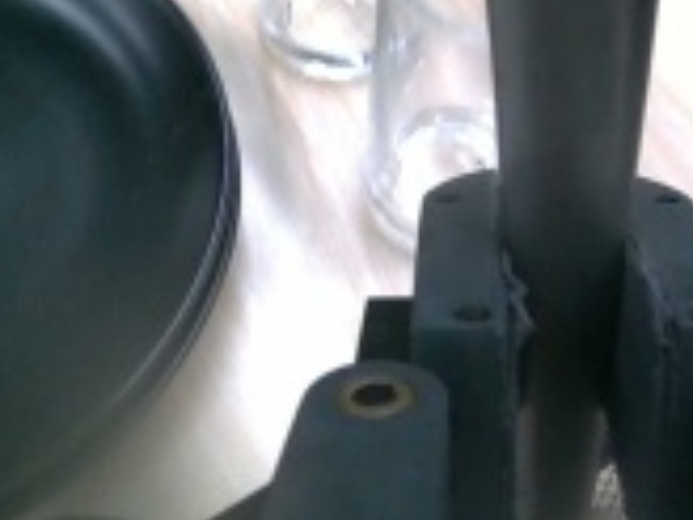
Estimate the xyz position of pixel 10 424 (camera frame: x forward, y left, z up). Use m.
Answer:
(0.241, 0.081, -0.040)

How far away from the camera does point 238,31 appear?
33.5 centimetres

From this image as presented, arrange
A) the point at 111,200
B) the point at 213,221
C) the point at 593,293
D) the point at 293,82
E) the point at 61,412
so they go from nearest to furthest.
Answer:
the point at 593,293, the point at 61,412, the point at 213,221, the point at 111,200, the point at 293,82

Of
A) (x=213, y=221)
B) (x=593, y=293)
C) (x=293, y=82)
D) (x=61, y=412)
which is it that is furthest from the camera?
(x=293, y=82)

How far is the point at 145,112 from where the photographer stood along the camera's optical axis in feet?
0.94

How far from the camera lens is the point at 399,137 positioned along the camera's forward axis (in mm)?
250

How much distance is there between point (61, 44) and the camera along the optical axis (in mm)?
303

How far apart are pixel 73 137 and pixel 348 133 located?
0.09 m

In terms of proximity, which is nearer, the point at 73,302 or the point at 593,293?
the point at 593,293

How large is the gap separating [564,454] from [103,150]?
0.22 meters

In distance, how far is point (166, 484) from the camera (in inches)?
10.35

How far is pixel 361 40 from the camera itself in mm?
312

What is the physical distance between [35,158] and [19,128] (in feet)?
0.04

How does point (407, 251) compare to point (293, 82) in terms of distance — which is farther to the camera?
point (293, 82)

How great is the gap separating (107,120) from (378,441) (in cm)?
24.4

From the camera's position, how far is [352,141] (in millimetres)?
316

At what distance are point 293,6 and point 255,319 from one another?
101 millimetres

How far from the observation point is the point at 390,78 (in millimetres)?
234

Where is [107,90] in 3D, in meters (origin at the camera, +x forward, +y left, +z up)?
(0.295, 0.073, 0.053)

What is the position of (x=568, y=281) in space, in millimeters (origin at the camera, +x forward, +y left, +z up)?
(87, -21, -2)

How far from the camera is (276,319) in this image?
28.5cm

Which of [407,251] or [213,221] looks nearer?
[213,221]

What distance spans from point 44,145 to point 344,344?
0.360 ft
